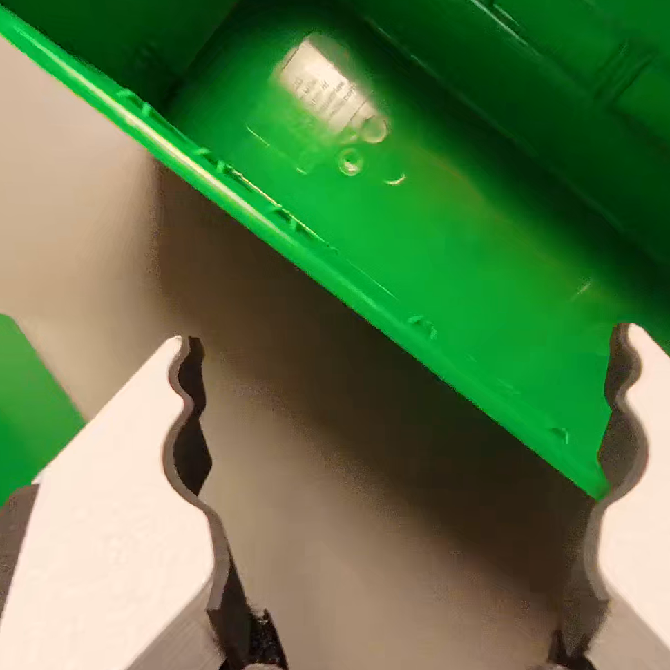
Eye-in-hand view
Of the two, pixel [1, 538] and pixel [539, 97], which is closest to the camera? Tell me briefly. Pixel [1, 538], I think.
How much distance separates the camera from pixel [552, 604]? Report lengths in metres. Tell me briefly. The camera is 0.211 metres from pixel [552, 604].
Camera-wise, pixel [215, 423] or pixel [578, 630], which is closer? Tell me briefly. Looks like pixel [578, 630].
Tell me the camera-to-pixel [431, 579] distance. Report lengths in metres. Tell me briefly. That's 0.218 metres.
